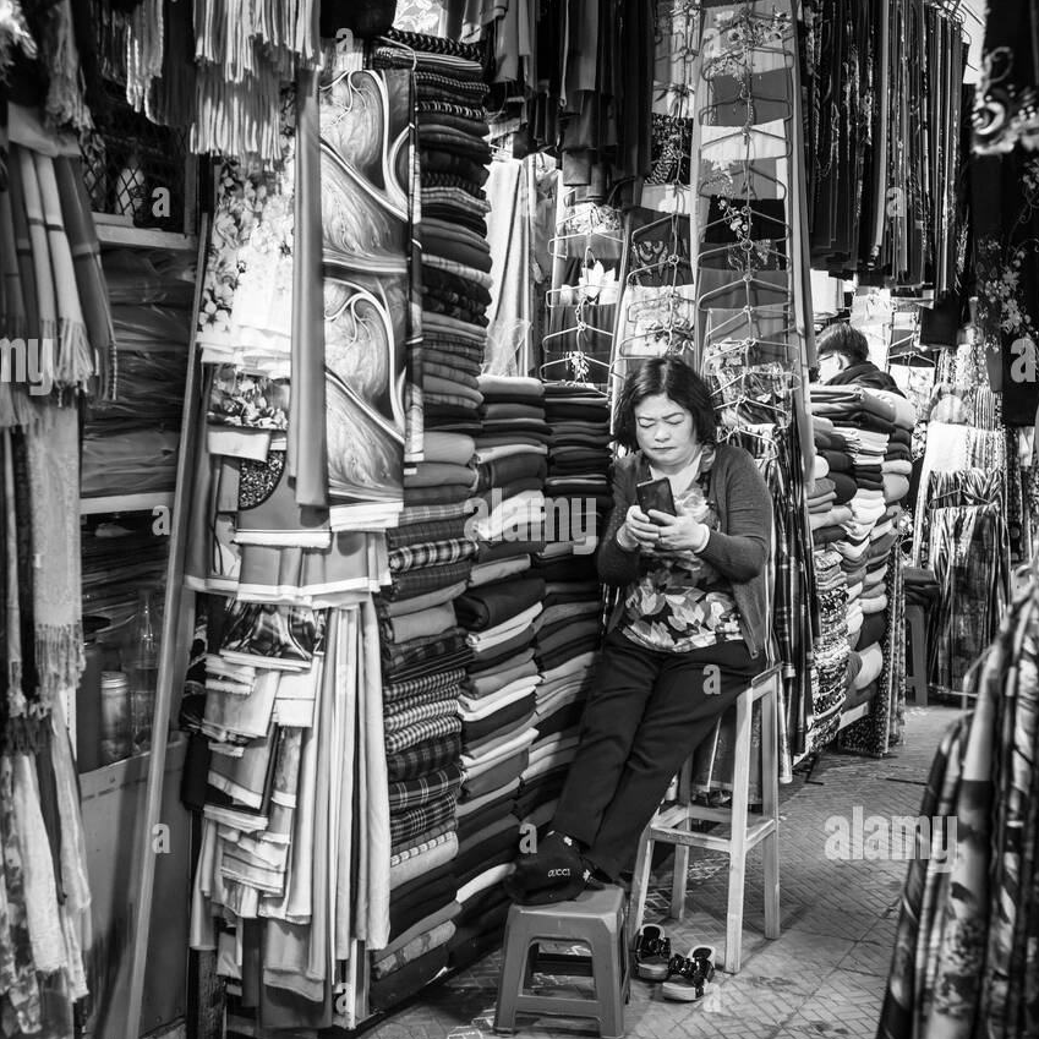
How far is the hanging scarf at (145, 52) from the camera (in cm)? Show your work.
Edge pixels: (151, 0), (148, 118)
Actual size: about 21.8 cm
Size in pixels = sqrt((151 - 148)^2 + (118 - 0)^2) = 118 px
Focal length: about 1240 px
Depth = focal length * actual size / size in pixels = 1240 * 21.8 / 118 = 229.1 cm
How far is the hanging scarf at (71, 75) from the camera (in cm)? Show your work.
Edge pixels: (56, 0), (72, 132)
Actual size: about 21.8 cm
Size in pixels = sqrt((72 - 56)^2 + (132 - 0)^2) = 133 px
Depth = focal length * actual size / size in pixels = 1240 * 21.8 / 133 = 203.2 cm
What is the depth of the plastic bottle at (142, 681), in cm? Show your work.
Edge pixels: (144, 592), (144, 749)
Actual size: about 35.8 cm
Size in pixels = 749 - 592 = 157 px
Depth = focal length * actual size / size in pixels = 1240 * 35.8 / 157 = 282.8 cm
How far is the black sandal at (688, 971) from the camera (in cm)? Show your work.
Edge pixels: (694, 947), (694, 1002)
Actual size: about 14.9 cm
Size in pixels = 1002 - 947 = 55 px
Depth = focal length * actual size / size in pixels = 1240 * 14.9 / 55 = 335.9 cm
